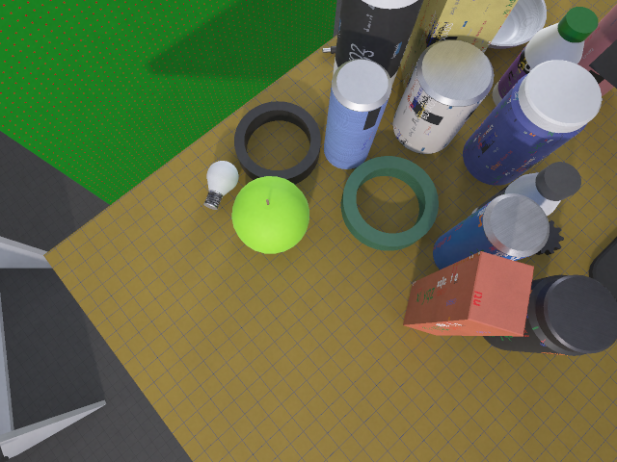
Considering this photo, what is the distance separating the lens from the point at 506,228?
0.32 meters

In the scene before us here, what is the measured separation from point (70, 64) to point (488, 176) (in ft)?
2.31

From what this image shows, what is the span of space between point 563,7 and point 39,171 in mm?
1546

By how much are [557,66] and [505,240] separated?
0.548 ft

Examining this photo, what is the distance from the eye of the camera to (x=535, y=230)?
317mm

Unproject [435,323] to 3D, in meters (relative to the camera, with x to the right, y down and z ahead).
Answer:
(0.105, 0.077, 0.333)

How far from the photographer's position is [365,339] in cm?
42.3

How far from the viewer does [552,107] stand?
0.34 m

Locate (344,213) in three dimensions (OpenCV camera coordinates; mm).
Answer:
(39, -19, 438)

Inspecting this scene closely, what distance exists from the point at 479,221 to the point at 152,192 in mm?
349

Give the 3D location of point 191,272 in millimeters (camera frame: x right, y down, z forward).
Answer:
(-130, 46, 437)

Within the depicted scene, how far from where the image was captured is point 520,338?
1.152ft

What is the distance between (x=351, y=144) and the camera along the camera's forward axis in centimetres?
40.7

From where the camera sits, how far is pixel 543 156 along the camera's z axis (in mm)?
391

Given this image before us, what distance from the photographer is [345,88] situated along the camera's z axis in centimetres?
34.6

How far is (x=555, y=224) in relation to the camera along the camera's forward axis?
1.507ft

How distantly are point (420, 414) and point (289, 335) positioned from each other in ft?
0.51
